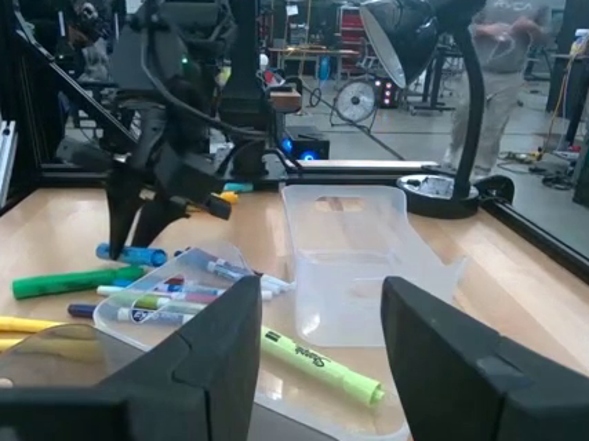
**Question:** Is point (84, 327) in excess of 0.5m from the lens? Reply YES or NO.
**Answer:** NO

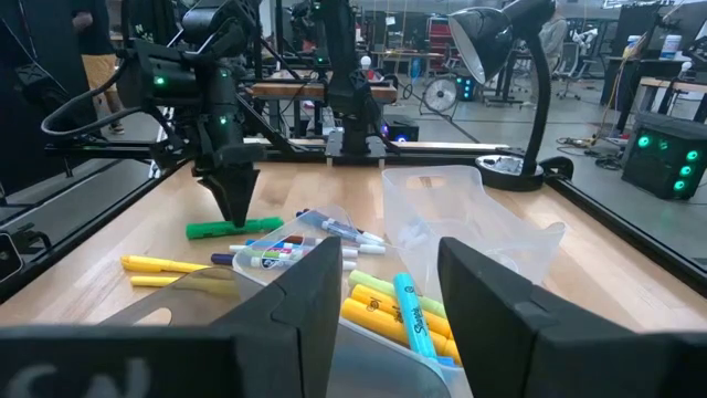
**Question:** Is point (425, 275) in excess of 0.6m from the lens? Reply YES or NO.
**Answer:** NO

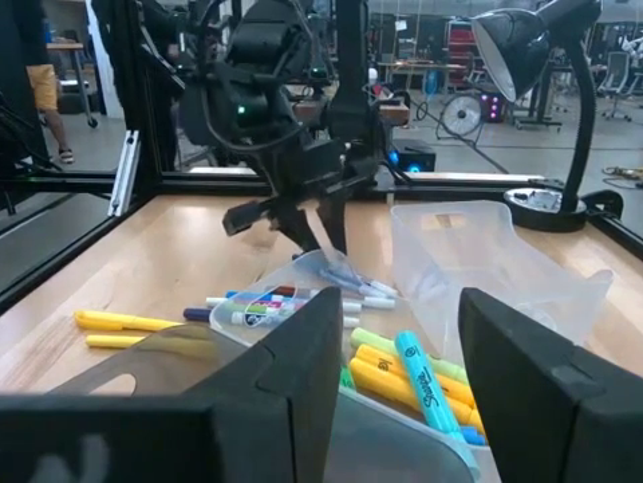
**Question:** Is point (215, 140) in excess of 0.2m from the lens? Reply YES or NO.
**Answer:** YES

